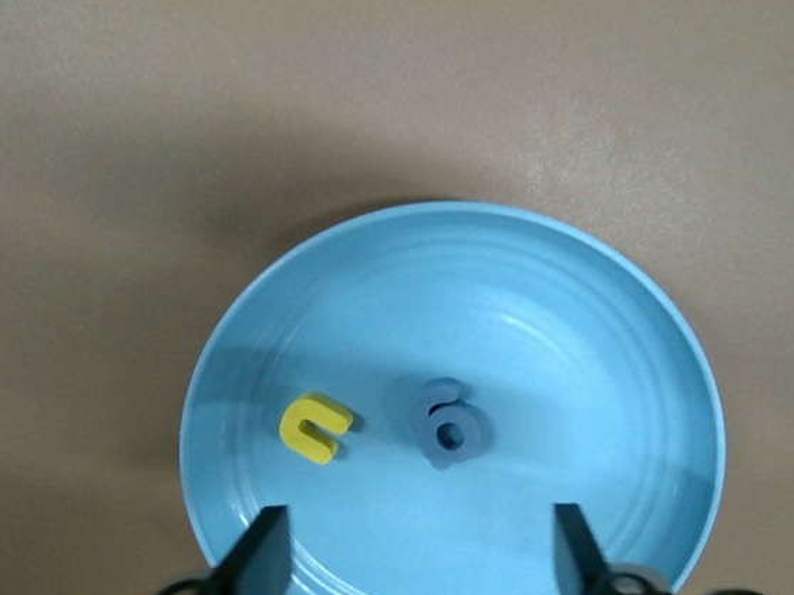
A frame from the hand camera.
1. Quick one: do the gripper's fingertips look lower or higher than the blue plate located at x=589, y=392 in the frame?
lower
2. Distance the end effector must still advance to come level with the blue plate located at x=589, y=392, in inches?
2.1 inches
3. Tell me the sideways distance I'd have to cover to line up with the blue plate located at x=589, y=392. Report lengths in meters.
0.063 meters right
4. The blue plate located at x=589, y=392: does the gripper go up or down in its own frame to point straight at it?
up
